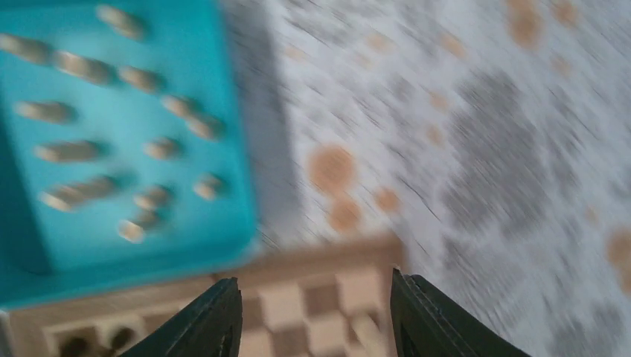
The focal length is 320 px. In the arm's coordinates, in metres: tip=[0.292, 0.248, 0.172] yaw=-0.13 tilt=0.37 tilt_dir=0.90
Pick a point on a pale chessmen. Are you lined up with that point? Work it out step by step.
Pale chessmen: at (51, 111)
Going straight down, the gripper lands at: (285, 198)
Error right in the picture ≈ -0.155 m
Error up in the picture ≈ 0.066 m
Picture right, in the arm's axes = (cos(yaw), sin(yaw)) = (cos(-0.13), sin(-0.13)) = (0.992, -0.130)
Picture up, in the arm's axes = (-sin(yaw), cos(yaw)) = (0.130, 0.992)
Move = error right * picture right + error up * picture up = -0.155 * (0.992, -0.130) + 0.066 * (0.130, 0.992) = (-0.145, 0.086) m
New position = tip + move = (0.292, 0.248) + (-0.145, 0.086) = (0.147, 0.334) m
Distance to move = sqrt((-0.145)^2 + 0.086^2) = 0.169 m
Lined up (within 0.02 m)? 0.169 >= 0.02, so no
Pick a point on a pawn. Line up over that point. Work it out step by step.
Pawn: at (135, 227)
Going straight down, the gripper lands at: (285, 198)
Error right in the picture ≈ -0.104 m
Error up in the picture ≈ -0.011 m
Picture right, in the arm's axes = (cos(yaw), sin(yaw)) = (cos(-0.13), sin(-0.13)) = (0.992, -0.130)
Picture up, in the arm's axes = (-sin(yaw), cos(yaw)) = (0.130, 0.992)
Move = error right * picture right + error up * picture up = -0.104 * (0.992, -0.130) + (-0.011) * (0.130, 0.992) = (-0.105, 0.003) m
New position = tip + move = (0.292, 0.248) + (-0.105, 0.003) = (0.187, 0.251) m
Distance to move = sqrt((-0.105)^2 + 0.003^2) = 0.105 m
Lined up before the move (within 0.02 m)? 0.105 >= 0.02, so no
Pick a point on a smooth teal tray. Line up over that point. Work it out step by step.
Smooth teal tray: at (68, 259)
Going straight down, the gripper lands at: (285, 198)
Error right in the picture ≈ -0.164 m
Error up in the picture ≈ -0.042 m
Picture right, in the arm's axes = (cos(yaw), sin(yaw)) = (cos(-0.13), sin(-0.13)) = (0.992, -0.130)
Picture up, in the arm's axes = (-sin(yaw), cos(yaw)) = (0.130, 0.992)
Move = error right * picture right + error up * picture up = -0.164 * (0.992, -0.130) + (-0.042) * (0.130, 0.992) = (-0.168, -0.020) m
New position = tip + move = (0.292, 0.248) + (-0.168, -0.020) = (0.124, 0.228) m
Distance to move = sqrt((-0.168)^2 + (-0.020)^2) = 0.169 m
Lined up before the move (within 0.02 m)? 0.169 >= 0.02, so no
